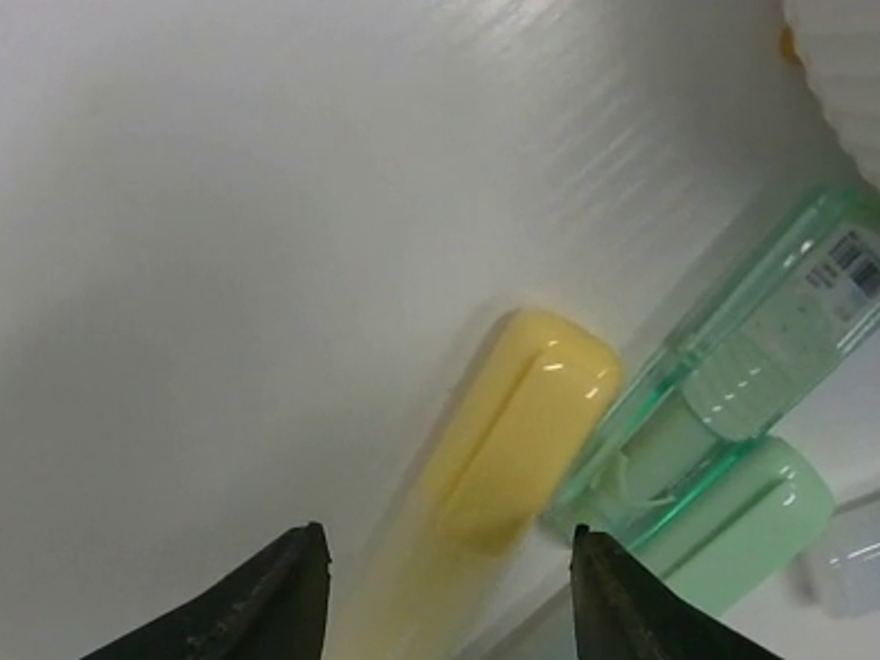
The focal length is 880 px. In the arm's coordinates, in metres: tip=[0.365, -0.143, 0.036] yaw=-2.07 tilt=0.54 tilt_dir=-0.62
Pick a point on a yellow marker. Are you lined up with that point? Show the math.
Yellow marker: pixel (479, 465)
Going straight down, the gripper lands at: (443, 512)
Offset right in the image ≈ 0.006 m
Offset up in the image ≈ 0.009 m
Image right, in the arm's axes = (cos(yaw), sin(yaw)) = (cos(-2.07), sin(-2.07)) = (-0.479, -0.878)
Image up, in the arm's axes = (-sin(yaw), cos(yaw)) = (0.878, -0.479)
Move = offset right * image right + offset up * image up = 0.006 * (-0.479, -0.878) + 0.009 * (0.878, -0.479) = (0.005, -0.010) m
Target = tip + move = (0.365, -0.143) + (0.005, -0.010) = (0.370, -0.153) m
Length of the move = sqrt(0.005^2 + (-0.010)^2) = 0.011 m
Lined up (within 0.02 m)? 0.011 < 0.02, so yes
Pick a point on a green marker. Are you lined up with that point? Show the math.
Green marker: pixel (771, 331)
Going straight down, the gripper lands at: (443, 512)
Offset right in the image ≈ 0.060 m
Offset up in the image ≈ 0.033 m
Image right, in the arm's axes = (cos(yaw), sin(yaw)) = (cos(-2.07), sin(-2.07)) = (-0.479, -0.878)
Image up, in the arm's axes = (-sin(yaw), cos(yaw)) = (0.878, -0.479)
Move = offset right * image right + offset up * image up = 0.060 * (-0.479, -0.878) + 0.033 * (0.878, -0.479) = (0.000, -0.068) m
Target = tip + move = (0.365, -0.143) + (0.000, -0.068) = (0.365, -0.211) m
Length of the move = sqrt(0.000^2 + (-0.068)^2) = 0.068 m
Lined up (within 0.02 m)? 0.068 >= 0.02, so no
